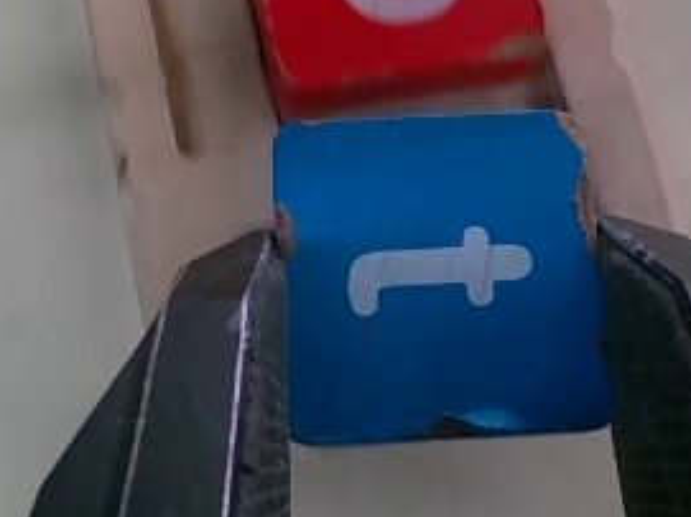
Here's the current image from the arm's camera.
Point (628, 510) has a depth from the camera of 9.0 cm.
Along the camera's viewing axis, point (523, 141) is 9.8 cm out.
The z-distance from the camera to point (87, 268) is 11.0 cm.
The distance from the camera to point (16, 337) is 10.8 cm.
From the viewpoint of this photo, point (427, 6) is 10.7 cm away.
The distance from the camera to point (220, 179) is 10.9 cm.
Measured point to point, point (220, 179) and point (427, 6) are 2.9 cm apart.
